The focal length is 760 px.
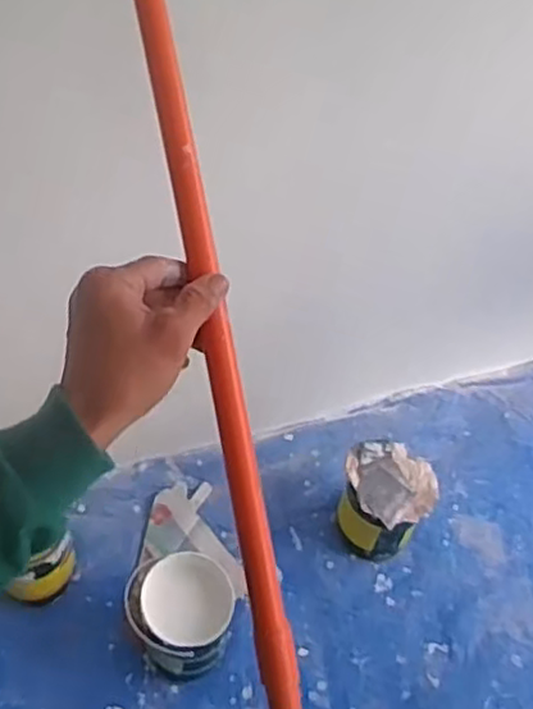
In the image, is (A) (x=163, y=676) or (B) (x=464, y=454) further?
(B) (x=464, y=454)

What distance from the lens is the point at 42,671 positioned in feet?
4.795

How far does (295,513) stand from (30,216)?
33.62 inches

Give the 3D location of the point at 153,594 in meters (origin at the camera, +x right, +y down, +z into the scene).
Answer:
(-0.206, 0.427, 1.374)

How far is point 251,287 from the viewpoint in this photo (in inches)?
78.25

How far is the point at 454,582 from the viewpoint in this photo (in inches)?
66.20

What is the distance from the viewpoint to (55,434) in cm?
40.1

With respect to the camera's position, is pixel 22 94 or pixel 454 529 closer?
pixel 22 94

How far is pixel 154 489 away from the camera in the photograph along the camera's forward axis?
1681 mm

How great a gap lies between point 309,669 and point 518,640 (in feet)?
1.420

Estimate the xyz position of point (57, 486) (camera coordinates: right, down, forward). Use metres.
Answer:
(-0.114, 0.072, 0.408)

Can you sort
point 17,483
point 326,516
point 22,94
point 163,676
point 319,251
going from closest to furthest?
1. point 17,483
2. point 22,94
3. point 163,676
4. point 326,516
5. point 319,251

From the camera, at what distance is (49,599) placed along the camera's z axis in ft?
4.916

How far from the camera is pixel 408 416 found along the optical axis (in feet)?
6.161

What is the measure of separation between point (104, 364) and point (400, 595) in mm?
1370

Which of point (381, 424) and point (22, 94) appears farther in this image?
point (381, 424)

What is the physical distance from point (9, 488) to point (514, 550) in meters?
1.561

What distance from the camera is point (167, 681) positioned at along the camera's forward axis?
4.844ft

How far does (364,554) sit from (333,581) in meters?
0.088

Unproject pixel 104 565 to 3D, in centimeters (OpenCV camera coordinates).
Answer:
(-34.2, 43.8, 159.0)

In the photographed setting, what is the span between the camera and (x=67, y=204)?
1.453 metres

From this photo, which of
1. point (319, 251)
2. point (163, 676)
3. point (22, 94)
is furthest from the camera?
point (319, 251)

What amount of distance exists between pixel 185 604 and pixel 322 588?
1.216 feet
